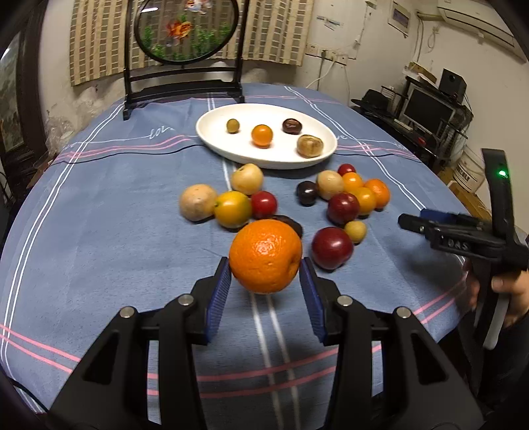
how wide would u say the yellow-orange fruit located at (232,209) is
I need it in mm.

Around 39 millimeters, I'd say.

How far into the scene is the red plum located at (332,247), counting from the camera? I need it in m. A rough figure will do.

Roughly 0.17 meters from the viewpoint.

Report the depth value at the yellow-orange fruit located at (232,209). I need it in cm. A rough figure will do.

I'd say 19 centimeters.

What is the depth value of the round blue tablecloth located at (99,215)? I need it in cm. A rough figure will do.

That's 19 centimeters.

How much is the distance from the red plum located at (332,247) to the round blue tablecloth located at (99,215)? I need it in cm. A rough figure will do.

Close to 27 centimeters.

